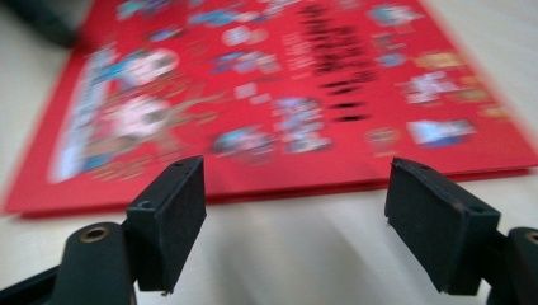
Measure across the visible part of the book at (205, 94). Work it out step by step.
True size ≈ 24.3 cm
Edge pixels: (47, 109), (475, 70)
Apparent size = √((475 - 47)² + (109 - 70)²) = 430 px
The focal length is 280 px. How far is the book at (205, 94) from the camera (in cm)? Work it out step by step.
Depth = focal length × true size / apparent size = 280 × 24.3 / 430 = 15.8 cm
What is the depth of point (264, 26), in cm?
18.4
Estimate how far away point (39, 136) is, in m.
0.130
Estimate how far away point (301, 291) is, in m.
0.107
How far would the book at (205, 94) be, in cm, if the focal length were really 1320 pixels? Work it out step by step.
Depth = focal length × true size / apparent size = 1320 × 24.3 / 430 = 74.6 cm
